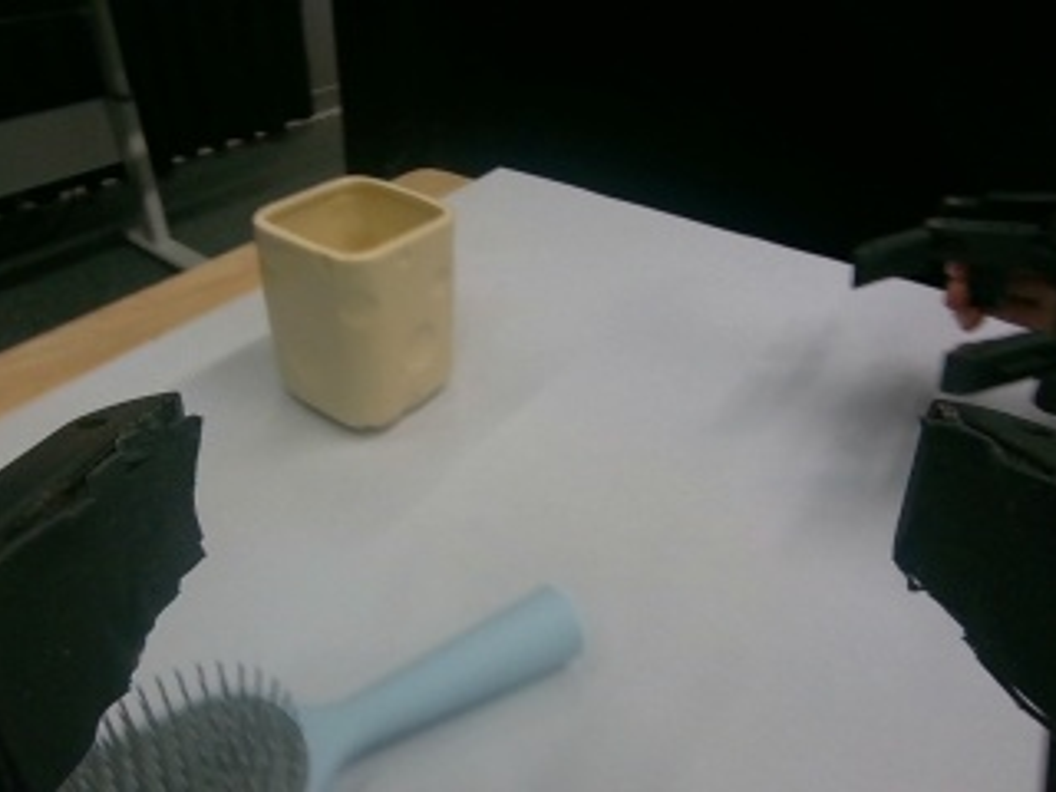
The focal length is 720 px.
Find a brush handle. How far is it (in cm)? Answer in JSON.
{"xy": [519, 645], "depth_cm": 27.1}
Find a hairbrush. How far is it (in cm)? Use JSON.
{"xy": [209, 730], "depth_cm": 23.8}
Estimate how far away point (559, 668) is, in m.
0.290
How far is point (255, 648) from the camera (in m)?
0.293
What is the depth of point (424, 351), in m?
0.391
